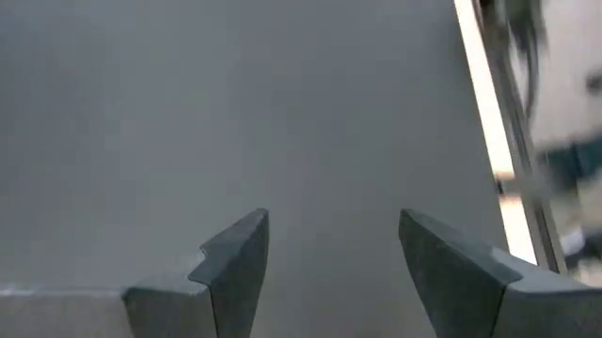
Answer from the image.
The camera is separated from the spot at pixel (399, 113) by 24.2 cm.
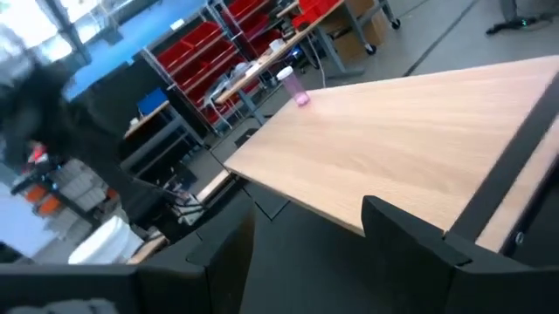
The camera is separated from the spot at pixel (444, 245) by 6.6 cm.
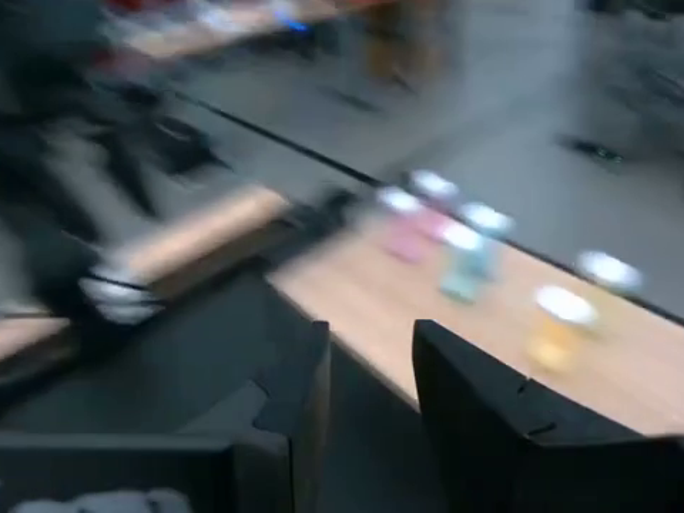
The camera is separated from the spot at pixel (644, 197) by 213.3 cm.
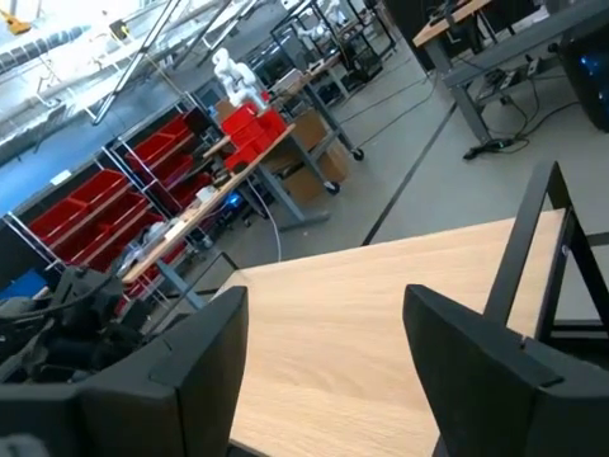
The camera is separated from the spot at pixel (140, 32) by 443.8 cm.
